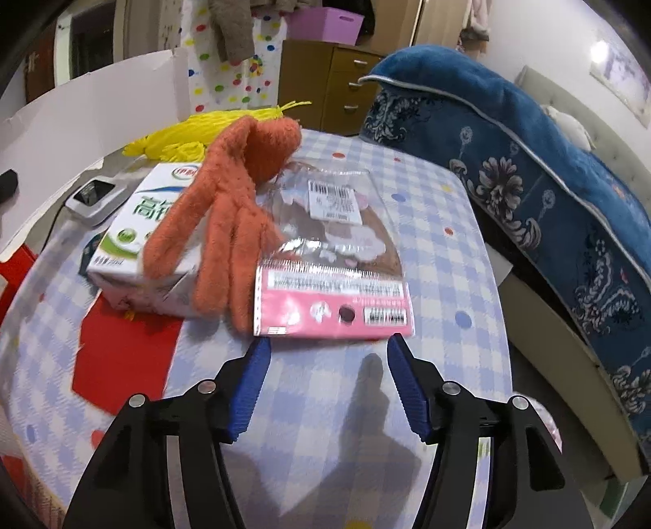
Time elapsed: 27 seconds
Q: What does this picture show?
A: It shows a gripper over a checked tablecloth holding an orange glove, a box and a plastic package with a pink label, with a blue bed and drawers behind.
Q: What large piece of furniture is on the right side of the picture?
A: It is a bed with a blue patterned cover.
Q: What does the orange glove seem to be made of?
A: It seems to be made of a soft, fuzzy fabric.
Q: Would you say the blue bed located at (529, 171) lies more than 60 cm from where the camera is? Yes or no?
A: No.
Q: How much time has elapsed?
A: 27 seconds
Q: Depth of the surface at (125, 267) from the viewer?
A: 9.2 cm.
Q: The table located at (427, 203) and the orange fuzzy glove located at (232, 228): which one is nearer to the camera?
A: The orange fuzzy glove.
